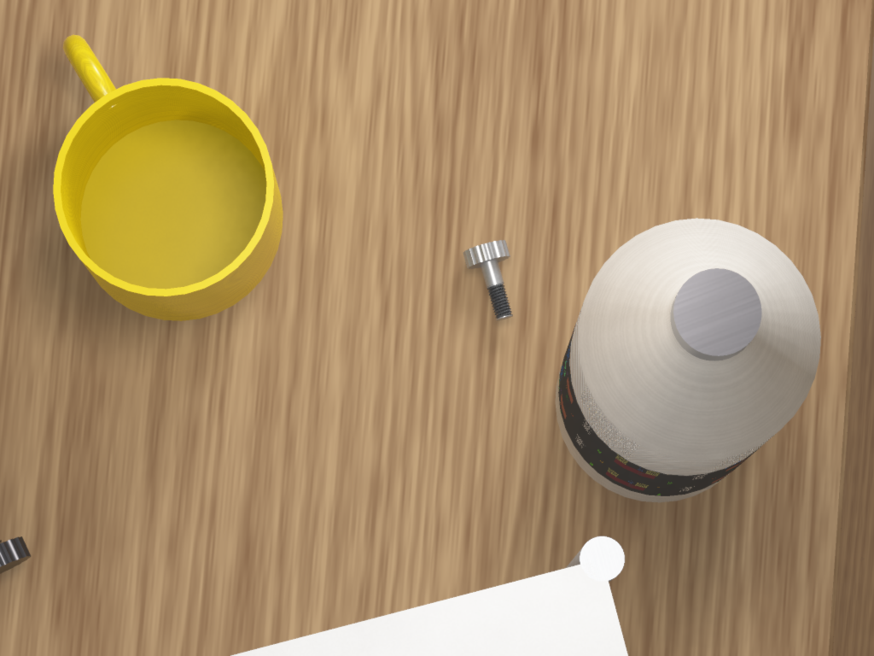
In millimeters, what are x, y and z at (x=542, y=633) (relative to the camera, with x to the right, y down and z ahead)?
(36, 103, 1147)

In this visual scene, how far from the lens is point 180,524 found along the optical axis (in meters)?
1.451

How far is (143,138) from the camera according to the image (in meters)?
1.466

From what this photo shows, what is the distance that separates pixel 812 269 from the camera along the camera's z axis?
1.464 metres

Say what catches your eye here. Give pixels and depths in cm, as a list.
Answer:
- mug (166, 194): 146.4 cm

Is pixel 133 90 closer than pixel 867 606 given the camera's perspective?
Yes

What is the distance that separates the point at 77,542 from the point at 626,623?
0.237m

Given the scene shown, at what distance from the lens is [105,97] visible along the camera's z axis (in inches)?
54.62

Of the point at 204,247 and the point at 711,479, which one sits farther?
the point at 204,247

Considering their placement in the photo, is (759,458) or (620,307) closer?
(620,307)

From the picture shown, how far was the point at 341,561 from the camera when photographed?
144.9 centimetres

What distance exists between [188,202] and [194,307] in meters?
0.060

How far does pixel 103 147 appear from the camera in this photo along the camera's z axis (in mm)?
1453

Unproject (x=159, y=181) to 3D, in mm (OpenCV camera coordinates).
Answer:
(-120, -63, 1464)

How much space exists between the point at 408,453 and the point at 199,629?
0.117m

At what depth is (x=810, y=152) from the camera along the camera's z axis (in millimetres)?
1470

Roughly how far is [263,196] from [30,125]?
0.350 feet

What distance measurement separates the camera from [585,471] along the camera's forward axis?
1.452 m
